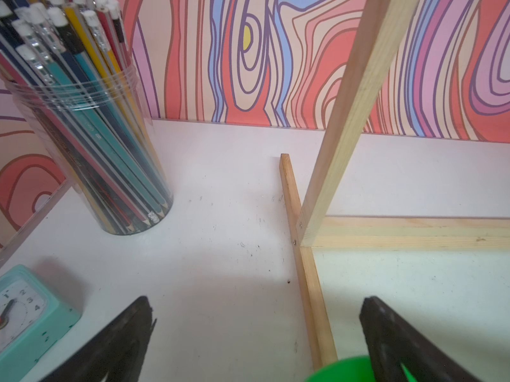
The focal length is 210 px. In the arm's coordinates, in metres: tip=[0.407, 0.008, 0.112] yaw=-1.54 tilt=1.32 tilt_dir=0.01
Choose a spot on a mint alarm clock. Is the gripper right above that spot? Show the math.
Mint alarm clock: pixel (3, 329)
Spot straight below the gripper: (244, 364)
Error right in the image: about -0.168 m
Error up in the image: about 0.012 m
Image right, in the arm's axes = (cos(yaw), sin(yaw)) = (cos(-1.54), sin(-1.54)) = (0.031, -1.000)
Image up, in the arm's axes = (-sin(yaw), cos(yaw)) = (1.000, 0.031)
Move = error right * image right + error up * image up = -0.168 * (0.031, -1.000) + 0.012 * (1.000, 0.031) = (0.007, 0.168) m
Target = tip + move = (0.407, 0.008) + (0.007, 0.168) = (0.414, 0.176) m
Length of the move = sqrt(0.007^2 + 0.168^2) = 0.168 m
Lined up (within 0.02 m)? 0.168 >= 0.02, so no
